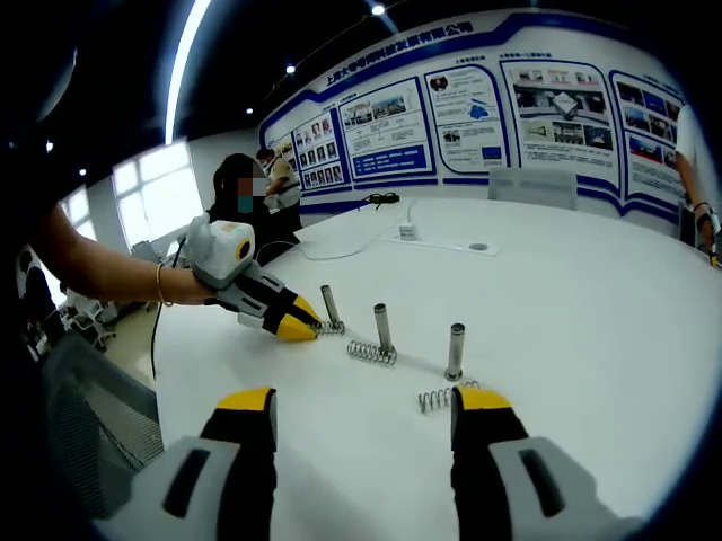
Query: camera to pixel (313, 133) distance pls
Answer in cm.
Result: 292.9
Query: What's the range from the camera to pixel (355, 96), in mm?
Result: 2195
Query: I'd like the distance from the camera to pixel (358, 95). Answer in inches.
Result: 85.2
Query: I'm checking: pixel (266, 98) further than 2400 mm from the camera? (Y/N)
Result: Y.
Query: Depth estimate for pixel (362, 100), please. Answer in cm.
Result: 218.2
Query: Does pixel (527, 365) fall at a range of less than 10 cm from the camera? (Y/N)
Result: N.
